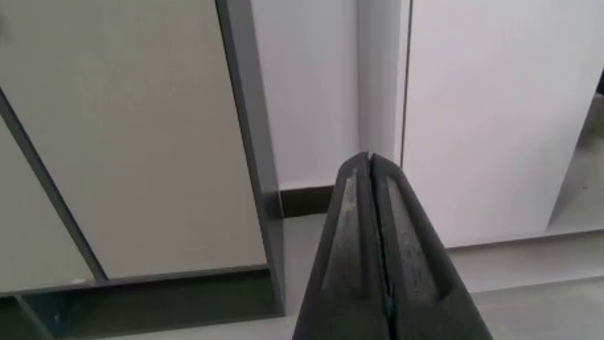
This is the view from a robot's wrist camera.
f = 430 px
**Question:** distance from camera to point (216, 33)?
**Answer:** About 36.8 centimeters.

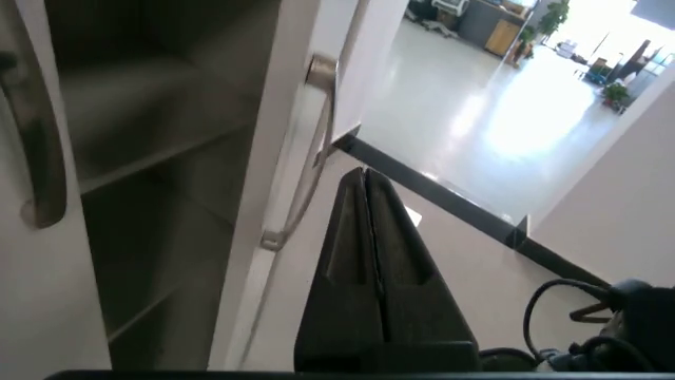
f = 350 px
**Question:** distance from camera to point (634, 226)?
**Answer:** About 115.8 centimeters.

